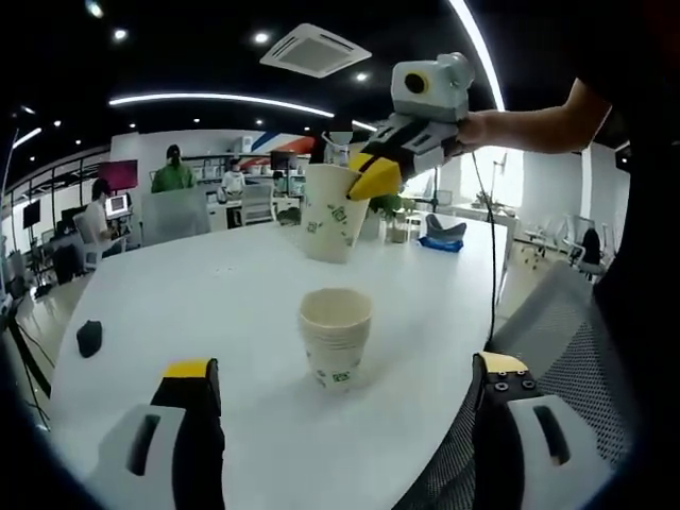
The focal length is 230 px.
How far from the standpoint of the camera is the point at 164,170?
1.641 meters

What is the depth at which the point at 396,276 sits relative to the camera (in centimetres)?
55.9

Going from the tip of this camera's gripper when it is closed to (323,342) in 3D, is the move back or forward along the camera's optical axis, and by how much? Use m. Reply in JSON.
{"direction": "forward", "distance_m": 0.064}

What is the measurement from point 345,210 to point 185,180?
248.5 cm

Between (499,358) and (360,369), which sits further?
(360,369)

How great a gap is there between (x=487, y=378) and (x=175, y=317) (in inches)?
18.32

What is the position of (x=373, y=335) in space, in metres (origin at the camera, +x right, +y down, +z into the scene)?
(0.045, 0.127, 0.335)

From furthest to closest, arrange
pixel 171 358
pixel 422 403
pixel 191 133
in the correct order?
pixel 191 133, pixel 171 358, pixel 422 403

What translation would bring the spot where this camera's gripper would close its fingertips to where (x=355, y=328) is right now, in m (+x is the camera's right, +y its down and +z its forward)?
(0.012, 0.014, 0.062)

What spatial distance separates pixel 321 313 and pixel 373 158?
6.51 inches

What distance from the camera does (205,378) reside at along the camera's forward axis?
7.2 centimetres

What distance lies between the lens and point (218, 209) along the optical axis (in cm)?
254.1

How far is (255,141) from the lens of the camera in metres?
5.073

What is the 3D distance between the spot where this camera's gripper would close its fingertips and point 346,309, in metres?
0.114

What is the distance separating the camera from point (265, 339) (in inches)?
12.20

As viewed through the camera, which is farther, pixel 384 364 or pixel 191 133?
pixel 191 133

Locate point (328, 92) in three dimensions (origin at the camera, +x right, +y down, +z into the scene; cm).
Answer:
(-31.9, -324.4, 367.0)

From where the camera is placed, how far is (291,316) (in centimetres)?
37.8

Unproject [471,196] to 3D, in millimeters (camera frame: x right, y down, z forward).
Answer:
(3035, -1399, 4659)

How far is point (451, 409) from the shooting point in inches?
7.39

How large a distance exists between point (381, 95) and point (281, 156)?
8.106ft

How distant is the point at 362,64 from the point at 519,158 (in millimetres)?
4028

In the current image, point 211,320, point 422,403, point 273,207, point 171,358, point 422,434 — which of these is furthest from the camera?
point 273,207

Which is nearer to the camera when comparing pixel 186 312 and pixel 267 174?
pixel 186 312

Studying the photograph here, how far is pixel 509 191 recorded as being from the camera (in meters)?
4.040

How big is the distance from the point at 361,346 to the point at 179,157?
2615mm

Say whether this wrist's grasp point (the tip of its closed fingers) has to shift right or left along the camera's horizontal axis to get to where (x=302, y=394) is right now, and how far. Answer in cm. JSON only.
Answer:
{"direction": "left", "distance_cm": 4.6}
